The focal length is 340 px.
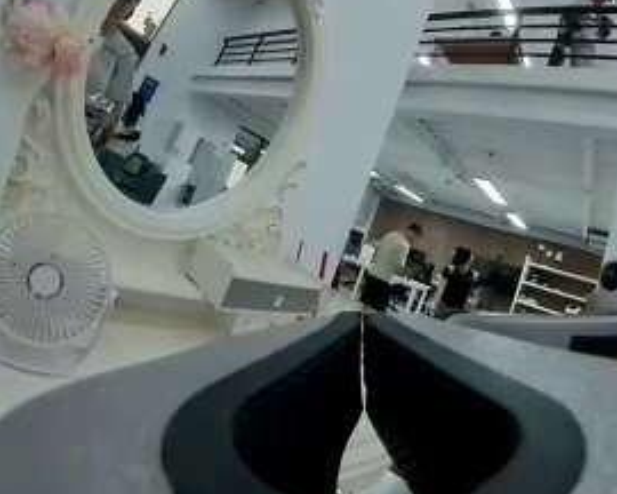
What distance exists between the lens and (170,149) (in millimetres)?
658

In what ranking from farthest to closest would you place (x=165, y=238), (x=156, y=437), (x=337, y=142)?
(x=337, y=142)
(x=165, y=238)
(x=156, y=437)

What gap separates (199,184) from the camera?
71.7 centimetres

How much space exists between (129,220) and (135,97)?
22.7cm

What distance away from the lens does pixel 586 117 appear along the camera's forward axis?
1.949 metres

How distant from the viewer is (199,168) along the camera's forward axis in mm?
708

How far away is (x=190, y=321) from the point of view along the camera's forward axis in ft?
2.373

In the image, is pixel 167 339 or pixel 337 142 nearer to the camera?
pixel 167 339

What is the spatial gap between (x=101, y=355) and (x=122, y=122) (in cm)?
38.8

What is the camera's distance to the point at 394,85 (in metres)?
1.035

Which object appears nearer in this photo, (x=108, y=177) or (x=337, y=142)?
(x=108, y=177)

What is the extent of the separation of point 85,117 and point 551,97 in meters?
2.957

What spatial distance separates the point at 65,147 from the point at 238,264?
1.178 feet

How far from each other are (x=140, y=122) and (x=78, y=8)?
0.235 metres

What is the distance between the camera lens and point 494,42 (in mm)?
2637

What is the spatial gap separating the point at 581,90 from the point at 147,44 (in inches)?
112.45

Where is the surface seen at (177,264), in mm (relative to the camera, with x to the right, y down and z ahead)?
(-261, 41, 699)

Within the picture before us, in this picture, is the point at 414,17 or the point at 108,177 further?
the point at 414,17

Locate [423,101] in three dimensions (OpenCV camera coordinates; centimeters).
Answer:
(110.7, -137.2, 298.5)

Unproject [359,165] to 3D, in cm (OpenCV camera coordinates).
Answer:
(15.6, -24.6, 103.2)

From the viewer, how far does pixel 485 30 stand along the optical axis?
2779 mm

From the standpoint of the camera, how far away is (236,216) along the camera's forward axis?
769 millimetres

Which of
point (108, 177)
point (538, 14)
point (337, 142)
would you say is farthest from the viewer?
point (538, 14)
